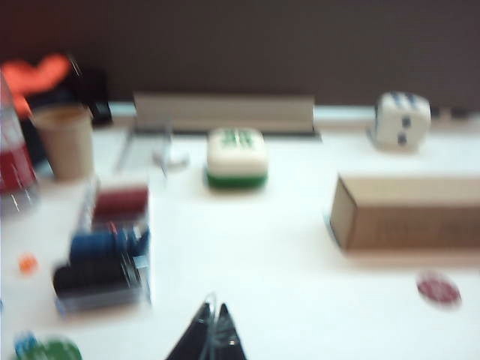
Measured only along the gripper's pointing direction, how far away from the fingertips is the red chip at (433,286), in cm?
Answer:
18.0cm more.
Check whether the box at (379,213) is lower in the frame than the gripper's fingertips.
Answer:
Nope.
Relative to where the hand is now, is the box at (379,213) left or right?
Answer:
Right, I think.
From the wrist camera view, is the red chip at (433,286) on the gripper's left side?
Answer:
nope
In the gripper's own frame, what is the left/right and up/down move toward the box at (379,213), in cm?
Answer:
Go 14.2cm right and 11.8cm down.
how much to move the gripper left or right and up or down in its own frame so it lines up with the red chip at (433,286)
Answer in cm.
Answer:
Shift 19.1cm right and 17.4cm down.
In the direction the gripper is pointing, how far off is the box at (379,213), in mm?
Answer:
Approx. 224mm.
